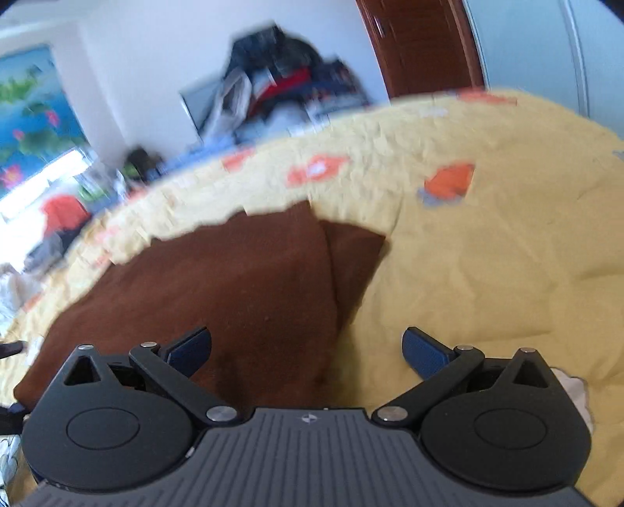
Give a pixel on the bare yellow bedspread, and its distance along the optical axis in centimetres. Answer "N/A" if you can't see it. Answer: (487, 254), 16.8cm
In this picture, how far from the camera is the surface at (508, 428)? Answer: I'd estimate 4.5cm.
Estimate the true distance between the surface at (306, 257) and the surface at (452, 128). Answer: It's about 33.0cm.
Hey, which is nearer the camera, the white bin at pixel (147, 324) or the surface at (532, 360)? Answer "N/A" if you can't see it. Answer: N/A
